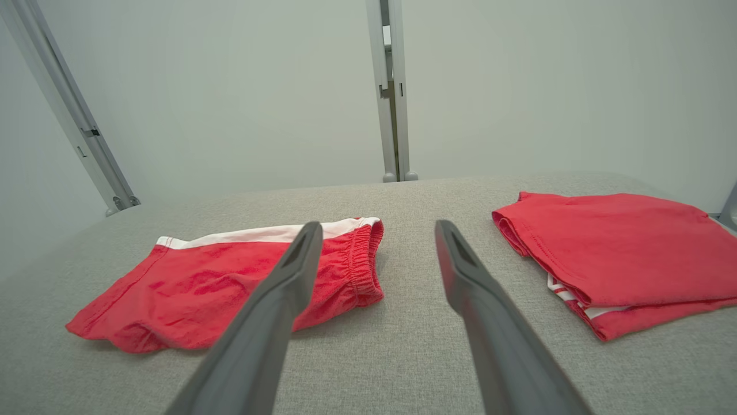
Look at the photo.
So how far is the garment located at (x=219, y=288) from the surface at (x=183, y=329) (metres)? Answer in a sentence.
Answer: The distance is about 0.048 m.
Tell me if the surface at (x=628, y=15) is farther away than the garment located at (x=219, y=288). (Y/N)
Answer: Y
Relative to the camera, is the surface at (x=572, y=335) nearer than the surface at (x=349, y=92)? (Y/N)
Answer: Y
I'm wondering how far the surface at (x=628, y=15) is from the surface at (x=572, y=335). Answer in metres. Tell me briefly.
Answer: Straight line: 0.823 m.
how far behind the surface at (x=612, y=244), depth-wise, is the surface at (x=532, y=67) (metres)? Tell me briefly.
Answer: About 0.444 m further away.
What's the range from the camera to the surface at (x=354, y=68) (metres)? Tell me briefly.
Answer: Somewhere near 0.780 m.
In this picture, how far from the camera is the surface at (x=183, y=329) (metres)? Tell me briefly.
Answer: Approximately 0.254 m.
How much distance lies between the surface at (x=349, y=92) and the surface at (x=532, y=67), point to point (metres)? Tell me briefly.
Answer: Roughly 0.483 m in a straight line.
